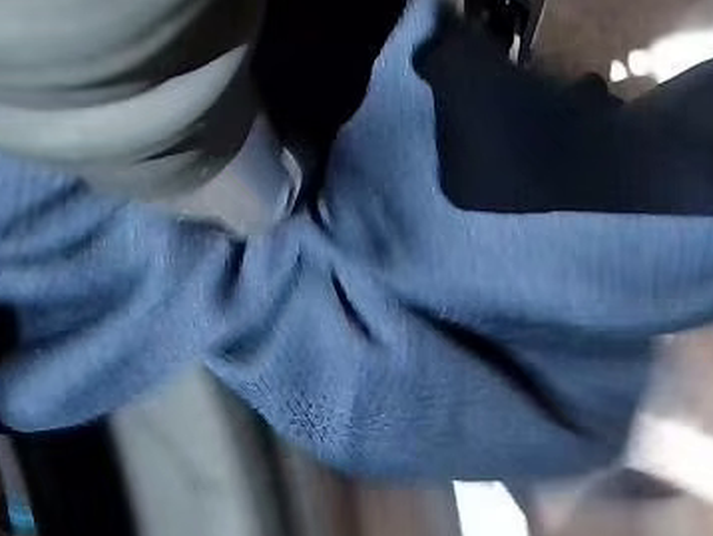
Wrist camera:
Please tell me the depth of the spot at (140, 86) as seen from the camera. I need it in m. Approx. 0.069 m.
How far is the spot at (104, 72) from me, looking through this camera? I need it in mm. Approx. 64 mm.
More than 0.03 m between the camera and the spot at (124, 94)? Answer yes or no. Yes.
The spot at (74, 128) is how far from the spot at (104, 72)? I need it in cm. Approx. 1.2 cm.
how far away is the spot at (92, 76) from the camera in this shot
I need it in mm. Approx. 64 mm.
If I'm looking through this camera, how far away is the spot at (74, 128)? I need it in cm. Approx. 7.2 cm.
